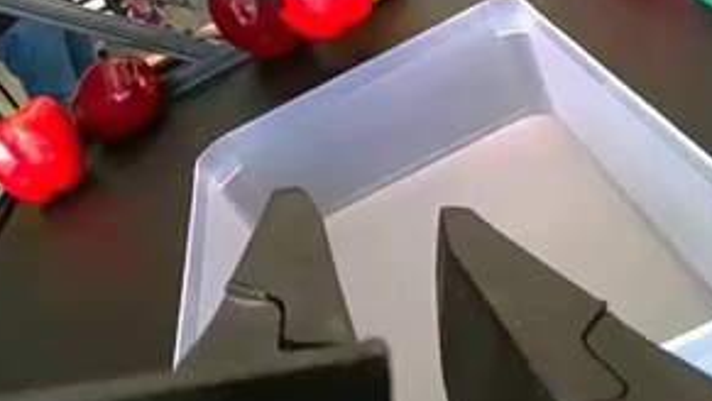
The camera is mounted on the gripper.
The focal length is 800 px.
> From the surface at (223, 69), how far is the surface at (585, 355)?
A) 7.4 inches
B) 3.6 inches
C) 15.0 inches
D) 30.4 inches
D)
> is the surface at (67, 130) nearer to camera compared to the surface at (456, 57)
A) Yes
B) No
B)
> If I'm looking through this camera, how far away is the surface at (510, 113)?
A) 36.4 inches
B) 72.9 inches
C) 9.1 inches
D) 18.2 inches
D)
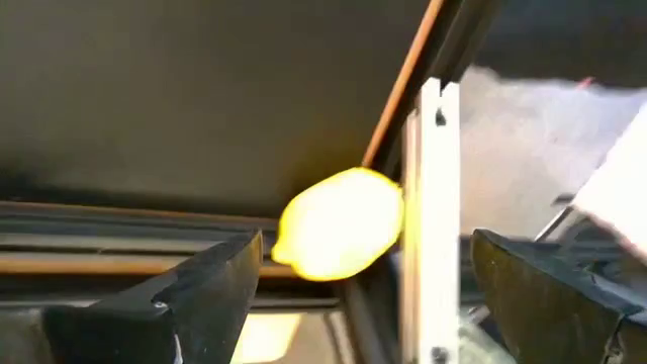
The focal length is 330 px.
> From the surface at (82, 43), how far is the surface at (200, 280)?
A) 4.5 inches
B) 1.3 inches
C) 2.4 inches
A)
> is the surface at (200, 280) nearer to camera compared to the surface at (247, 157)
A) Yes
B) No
A)
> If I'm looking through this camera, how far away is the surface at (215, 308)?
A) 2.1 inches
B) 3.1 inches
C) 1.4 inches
B)
